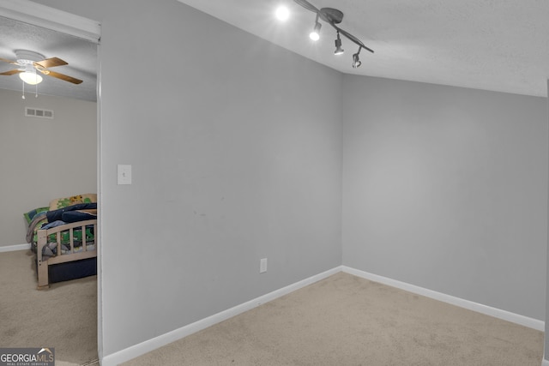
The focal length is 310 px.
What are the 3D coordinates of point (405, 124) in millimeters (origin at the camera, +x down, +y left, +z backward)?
(-599, -1343, -3160)

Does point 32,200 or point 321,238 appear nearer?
point 321,238

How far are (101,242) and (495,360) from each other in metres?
2.62

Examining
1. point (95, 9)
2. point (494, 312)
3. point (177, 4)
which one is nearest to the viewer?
point (95, 9)

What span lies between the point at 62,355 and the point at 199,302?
91cm

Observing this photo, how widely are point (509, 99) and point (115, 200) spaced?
307 cm

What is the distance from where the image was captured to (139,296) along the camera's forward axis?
203 cm

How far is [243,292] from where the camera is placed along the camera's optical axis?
8.70 ft

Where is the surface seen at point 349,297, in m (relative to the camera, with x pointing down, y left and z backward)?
(1.11, -0.72, -2.96)

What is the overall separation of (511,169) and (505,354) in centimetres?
140

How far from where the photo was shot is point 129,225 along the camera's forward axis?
199cm

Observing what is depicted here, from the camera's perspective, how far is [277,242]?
295cm

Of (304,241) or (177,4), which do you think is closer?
(177,4)

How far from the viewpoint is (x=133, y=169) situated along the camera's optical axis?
1.99 meters

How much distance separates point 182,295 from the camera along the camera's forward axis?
225 centimetres

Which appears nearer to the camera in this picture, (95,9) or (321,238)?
(95,9)

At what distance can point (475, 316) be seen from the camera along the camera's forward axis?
103 inches

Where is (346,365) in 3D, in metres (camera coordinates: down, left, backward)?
(1.15, -0.46, -1.93)

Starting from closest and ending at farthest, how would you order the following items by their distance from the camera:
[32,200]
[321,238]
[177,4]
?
[177,4]
[321,238]
[32,200]

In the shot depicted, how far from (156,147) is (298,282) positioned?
1.95 m

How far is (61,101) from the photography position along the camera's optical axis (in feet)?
17.0

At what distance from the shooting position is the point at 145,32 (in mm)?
2016

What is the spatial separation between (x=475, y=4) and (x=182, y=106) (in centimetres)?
177
